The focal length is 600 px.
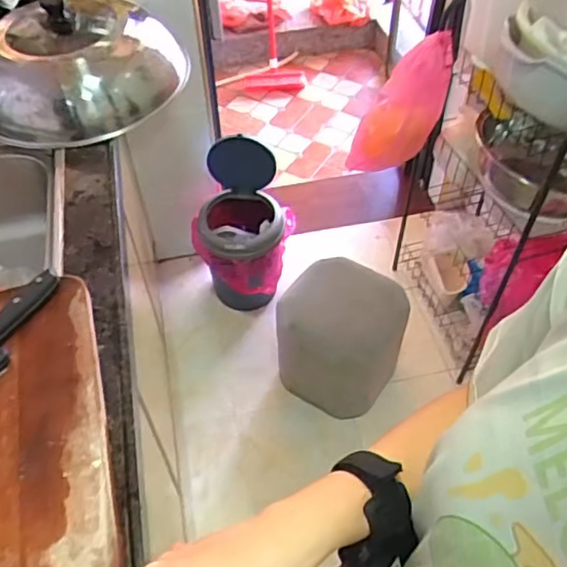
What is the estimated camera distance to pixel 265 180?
5.493 feet

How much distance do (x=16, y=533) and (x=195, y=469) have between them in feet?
2.957

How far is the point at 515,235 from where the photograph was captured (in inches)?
51.41

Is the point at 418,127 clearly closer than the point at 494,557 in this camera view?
No

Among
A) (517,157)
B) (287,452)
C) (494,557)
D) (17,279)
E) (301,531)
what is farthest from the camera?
(287,452)

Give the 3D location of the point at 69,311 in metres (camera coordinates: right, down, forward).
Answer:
(-0.270, 0.036, 0.753)

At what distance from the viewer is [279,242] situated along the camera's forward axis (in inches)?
64.46

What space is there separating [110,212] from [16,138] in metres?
0.269

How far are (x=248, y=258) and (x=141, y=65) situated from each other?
60.4cm

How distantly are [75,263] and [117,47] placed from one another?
47.4 centimetres

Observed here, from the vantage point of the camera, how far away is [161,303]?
1.845 m

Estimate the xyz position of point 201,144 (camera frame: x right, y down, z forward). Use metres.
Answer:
(-0.224, -0.379, 1.637)

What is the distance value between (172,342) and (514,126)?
1109 millimetres

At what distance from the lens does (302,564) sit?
348 mm

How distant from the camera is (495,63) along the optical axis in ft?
4.064

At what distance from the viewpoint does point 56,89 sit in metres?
1.032

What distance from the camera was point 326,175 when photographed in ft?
7.638

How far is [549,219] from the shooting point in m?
1.243

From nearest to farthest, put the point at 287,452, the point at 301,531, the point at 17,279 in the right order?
the point at 301,531, the point at 17,279, the point at 287,452

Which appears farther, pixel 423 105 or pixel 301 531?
pixel 423 105

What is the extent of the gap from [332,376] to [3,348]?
828 millimetres

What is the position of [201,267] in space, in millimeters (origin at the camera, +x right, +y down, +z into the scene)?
(-261, -52, 1907)

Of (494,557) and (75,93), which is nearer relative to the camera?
(494,557)
